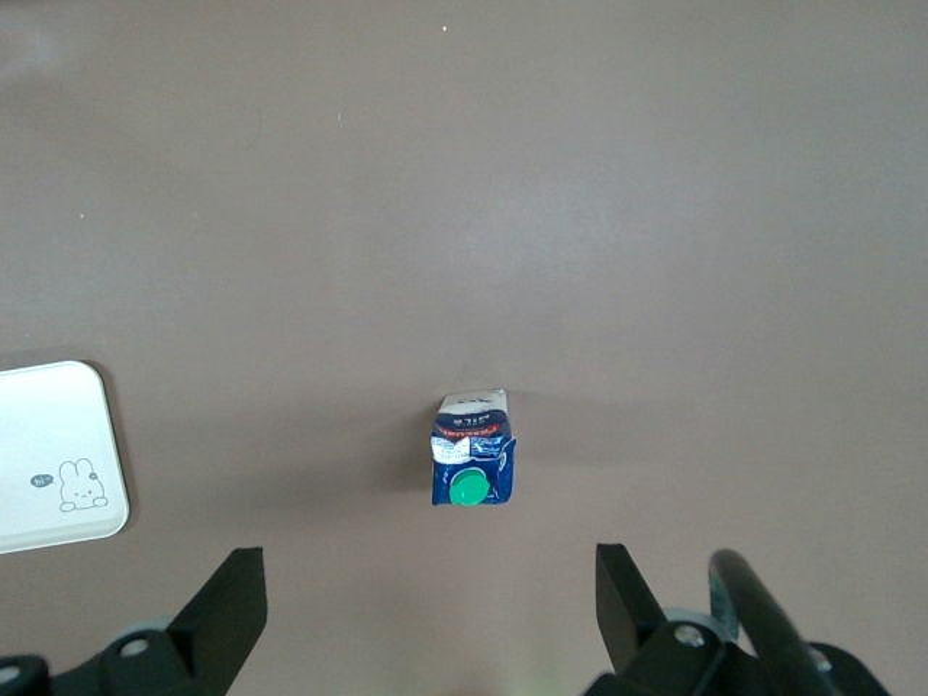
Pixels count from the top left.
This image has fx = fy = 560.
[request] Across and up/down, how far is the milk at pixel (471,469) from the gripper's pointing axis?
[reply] 1.8 centimeters right and 8.5 centimeters down
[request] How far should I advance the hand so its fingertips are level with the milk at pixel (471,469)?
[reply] 32.9 centimeters
